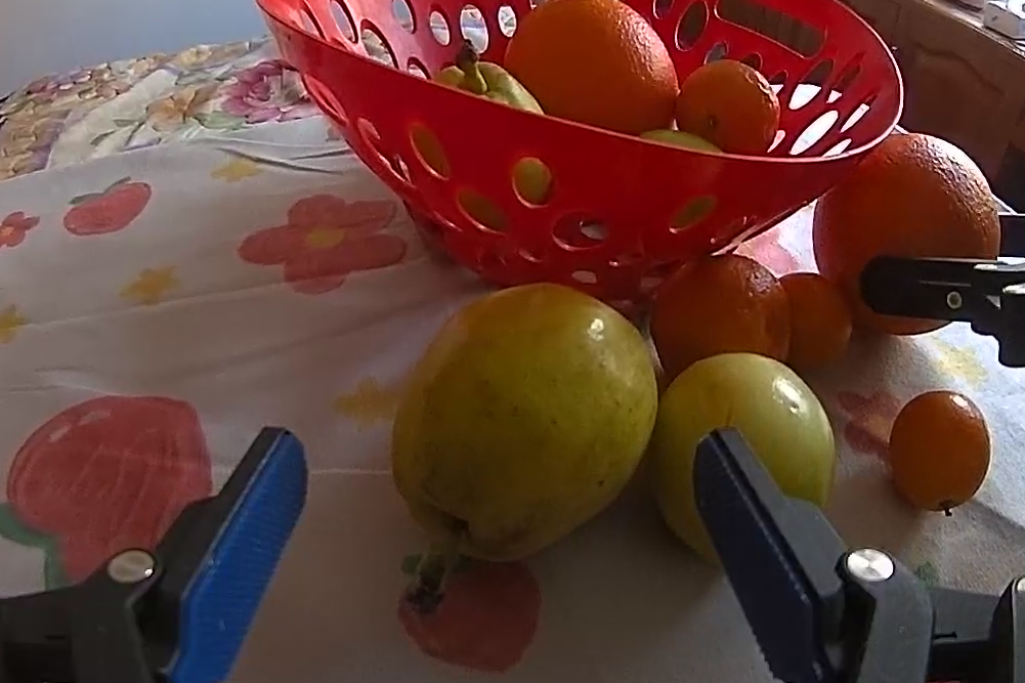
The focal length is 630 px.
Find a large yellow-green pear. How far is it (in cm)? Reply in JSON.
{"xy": [524, 418], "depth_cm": 12.1}
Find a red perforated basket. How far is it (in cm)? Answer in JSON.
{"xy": [611, 198], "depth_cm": 14.6}
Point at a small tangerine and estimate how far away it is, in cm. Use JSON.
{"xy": [941, 449], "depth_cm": 14.5}
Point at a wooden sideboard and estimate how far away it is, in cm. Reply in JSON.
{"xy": [970, 54], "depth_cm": 100.9}
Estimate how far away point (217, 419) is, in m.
0.177
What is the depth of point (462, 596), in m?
0.140
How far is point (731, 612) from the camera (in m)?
0.137
